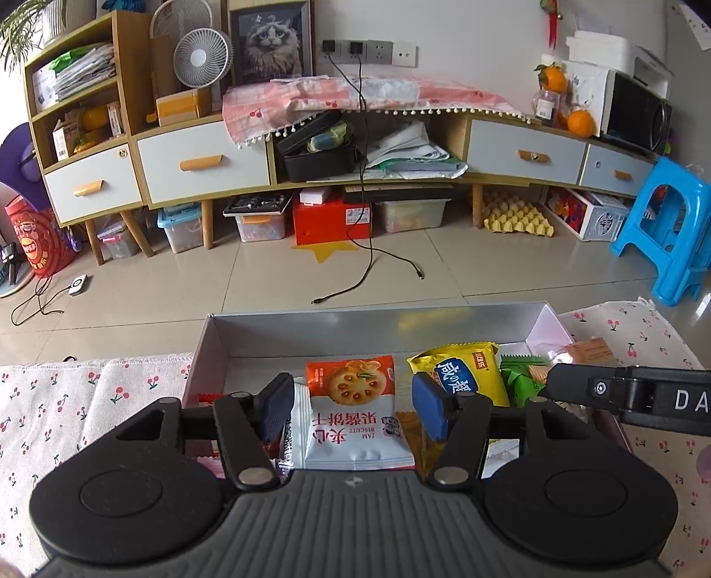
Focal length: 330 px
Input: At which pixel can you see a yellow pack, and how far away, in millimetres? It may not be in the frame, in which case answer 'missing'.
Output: column 462, row 369, 199 millimeters
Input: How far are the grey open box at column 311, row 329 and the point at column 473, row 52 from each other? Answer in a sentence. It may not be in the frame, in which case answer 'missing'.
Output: In the real scene, the grey open box at column 311, row 329 and the point at column 473, row 52 are separated by 1163 millimeters, point to point.
